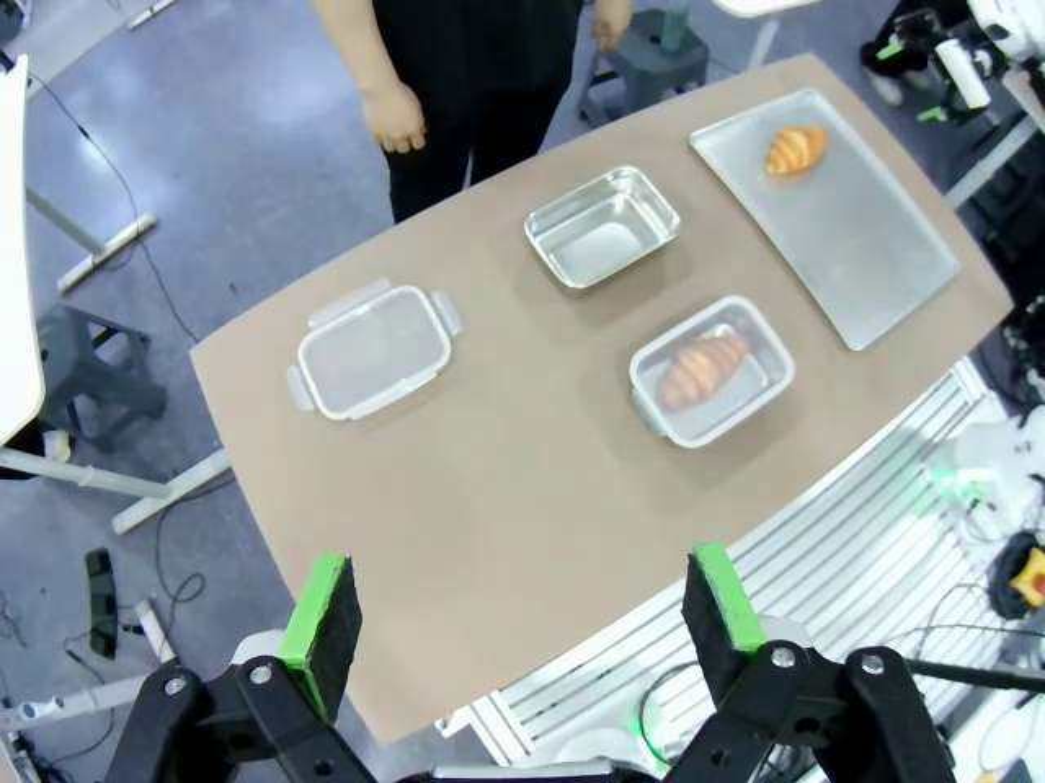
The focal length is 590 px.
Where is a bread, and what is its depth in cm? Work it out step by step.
Pixel: (702, 367)
Edges: (687, 346), (715, 392)
Size in pixels = √((715 − 687)² + (392 − 346)²) = 54 px
Actual size ≈ 6.6 cm
Depth = focal length × actual size ÷ size in pixels = 590 × 6.6 ÷ 54 = 72.1 cm
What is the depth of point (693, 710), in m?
0.757
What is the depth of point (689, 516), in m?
0.695
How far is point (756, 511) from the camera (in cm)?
69.3
